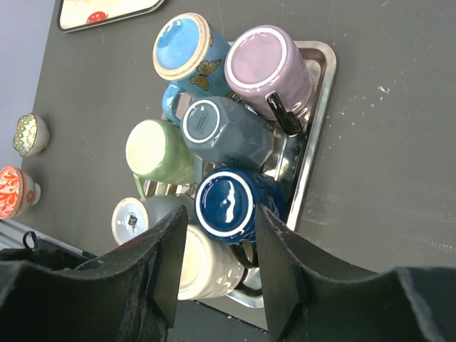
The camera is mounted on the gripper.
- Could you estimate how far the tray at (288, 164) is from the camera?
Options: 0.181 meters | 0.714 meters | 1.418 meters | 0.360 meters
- 0.360 meters
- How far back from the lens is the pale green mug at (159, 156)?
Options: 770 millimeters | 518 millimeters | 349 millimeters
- 349 millimeters
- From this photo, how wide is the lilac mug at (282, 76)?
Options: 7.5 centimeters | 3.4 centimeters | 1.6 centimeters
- 7.5 centimeters
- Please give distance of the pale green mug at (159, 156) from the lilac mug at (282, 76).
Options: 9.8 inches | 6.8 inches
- 6.8 inches
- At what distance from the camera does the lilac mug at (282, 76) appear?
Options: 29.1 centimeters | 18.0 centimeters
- 29.1 centimeters
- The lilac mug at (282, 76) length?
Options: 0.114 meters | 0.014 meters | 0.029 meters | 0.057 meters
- 0.114 meters
